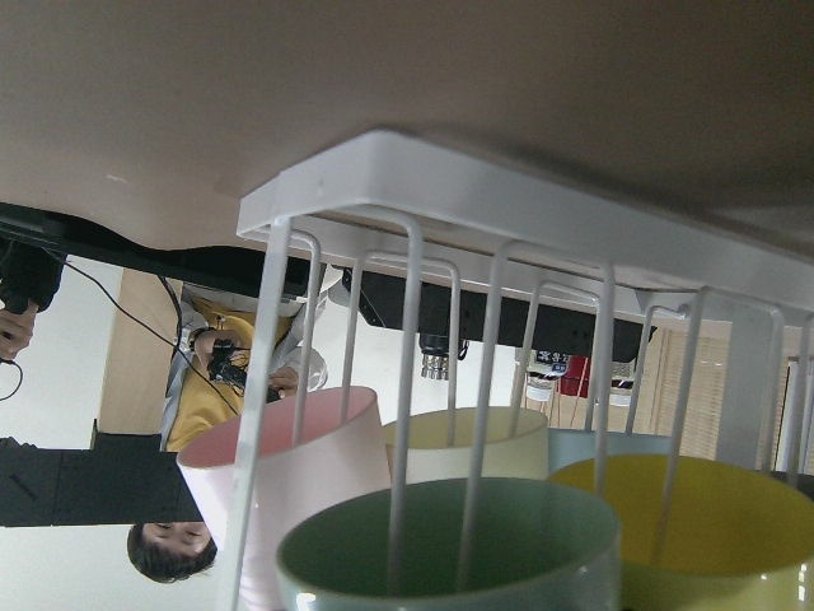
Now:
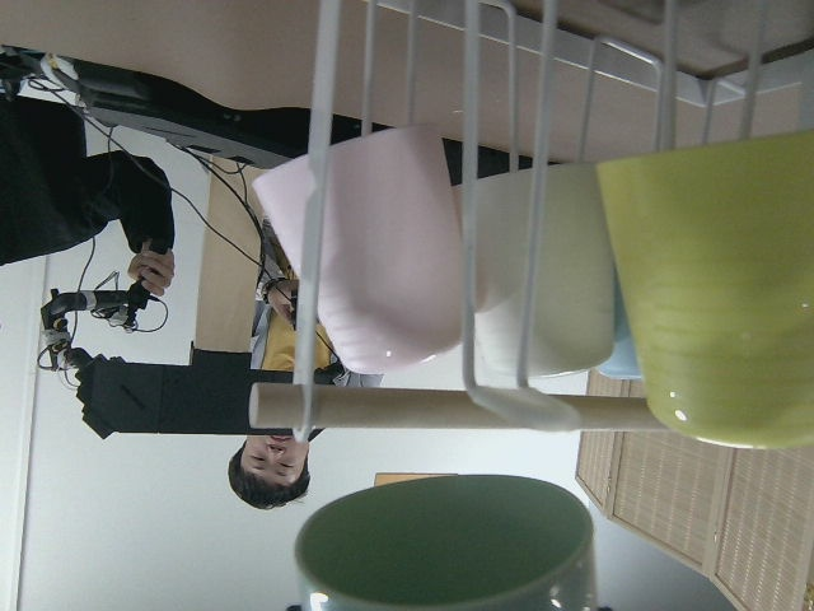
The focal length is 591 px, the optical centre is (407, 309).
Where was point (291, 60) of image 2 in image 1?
[222, 232]
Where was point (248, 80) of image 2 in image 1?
[173, 235]
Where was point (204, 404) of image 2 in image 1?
[105, 493]
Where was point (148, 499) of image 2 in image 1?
[36, 566]
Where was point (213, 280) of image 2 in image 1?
[122, 359]
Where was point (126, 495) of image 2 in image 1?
[11, 562]
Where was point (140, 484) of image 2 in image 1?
[28, 549]
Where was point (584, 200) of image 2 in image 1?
[530, 473]
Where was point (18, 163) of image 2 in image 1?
out of view
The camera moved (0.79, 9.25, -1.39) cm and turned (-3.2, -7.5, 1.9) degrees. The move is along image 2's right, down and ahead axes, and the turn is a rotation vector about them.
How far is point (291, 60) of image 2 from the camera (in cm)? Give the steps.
Same point in image 1: (222, 232)
Lens distortion: small
With the camera's turn undone = (222, 232) rotated by (3.2, 7.5, -1.9) degrees = (300, 206)
Disparity in y = 206 - 60 = 146 px
Pixels from centre = 206 - 309 = -103 px
Depth = (focal length * move down - pixels from centre * move ahead) / disparity = (591 * 9.25 - (-103) * (-1.39)) / 146 = (5466.75 - 143.17) / 146 = 5323.58 / 146 = 36.5 cm
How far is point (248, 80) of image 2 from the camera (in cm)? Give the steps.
Same point in image 1: (173, 235)
Lens distortion: small
With the camera's turn undone = (173, 235) rotated by (3.2, 7.5, -1.9) degrees = (254, 211)
Disparity in y = 211 - 80 = 131 px
Pixels from centre = 211 - 309 = -98 px
Depth = (focal length * move down - pixels from centre * move ahead) / disparity = (591 * 9.25 - (-98) * (-1.39)) / 131 = (5466.75 - 136.22) / 131 = 5330.53 / 131 = 40.7 cm
